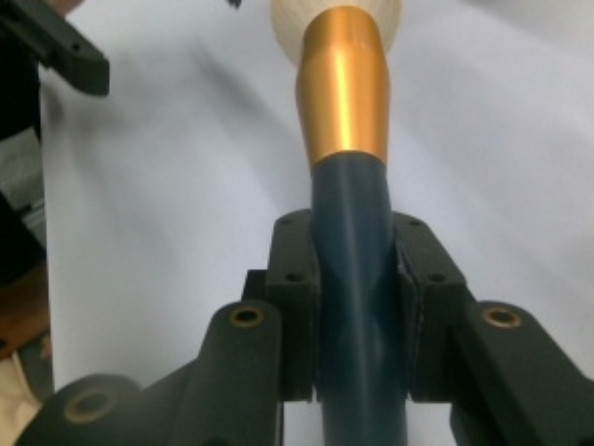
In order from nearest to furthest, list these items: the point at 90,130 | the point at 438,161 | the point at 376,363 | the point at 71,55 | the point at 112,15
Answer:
the point at 376,363
the point at 71,55
the point at 438,161
the point at 90,130
the point at 112,15

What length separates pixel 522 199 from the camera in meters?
0.182

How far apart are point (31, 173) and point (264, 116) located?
1298 millimetres

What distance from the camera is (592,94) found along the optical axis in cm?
20.3

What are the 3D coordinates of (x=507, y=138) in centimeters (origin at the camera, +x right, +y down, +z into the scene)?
(9.8, -3.9, 20.1)

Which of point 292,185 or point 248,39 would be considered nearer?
point 292,185

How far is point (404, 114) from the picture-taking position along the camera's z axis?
228mm

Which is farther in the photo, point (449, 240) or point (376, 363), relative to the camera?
point (449, 240)

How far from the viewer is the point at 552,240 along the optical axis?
0.168 meters

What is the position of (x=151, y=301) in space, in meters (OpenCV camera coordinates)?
(-0.067, 0.036, 0.203)

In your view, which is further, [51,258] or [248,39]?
[248,39]

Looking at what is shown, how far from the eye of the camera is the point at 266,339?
63 mm

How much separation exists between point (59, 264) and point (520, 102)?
0.815 ft

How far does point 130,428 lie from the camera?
0.052 m

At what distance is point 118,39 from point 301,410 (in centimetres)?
33.8

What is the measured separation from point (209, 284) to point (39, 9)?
0.413ft

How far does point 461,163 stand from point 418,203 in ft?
0.098

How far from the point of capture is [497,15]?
0.255 meters

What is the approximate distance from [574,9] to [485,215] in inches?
5.99

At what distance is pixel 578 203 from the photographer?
0.569 ft

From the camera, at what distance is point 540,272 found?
0.531ft

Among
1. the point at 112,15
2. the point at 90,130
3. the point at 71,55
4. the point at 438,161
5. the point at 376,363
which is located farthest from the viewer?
the point at 112,15

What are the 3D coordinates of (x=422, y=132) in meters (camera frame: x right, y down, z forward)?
(0.063, -0.045, 0.218)
